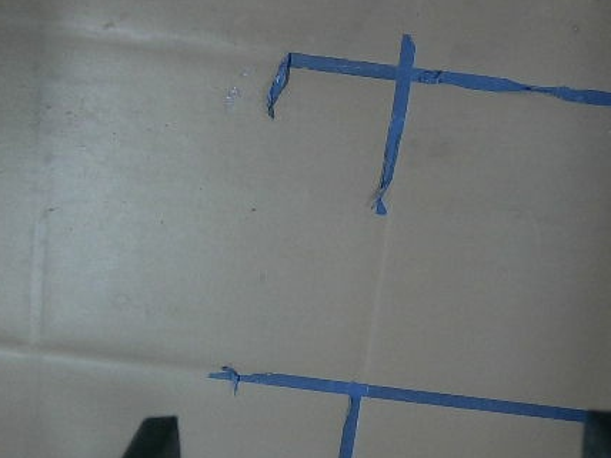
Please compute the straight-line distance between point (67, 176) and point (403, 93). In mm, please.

247

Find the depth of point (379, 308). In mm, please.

500

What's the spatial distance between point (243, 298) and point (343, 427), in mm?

129

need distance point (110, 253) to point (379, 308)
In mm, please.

203

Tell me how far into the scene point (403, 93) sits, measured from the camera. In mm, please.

460

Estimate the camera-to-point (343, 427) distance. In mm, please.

526

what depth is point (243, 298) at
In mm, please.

502

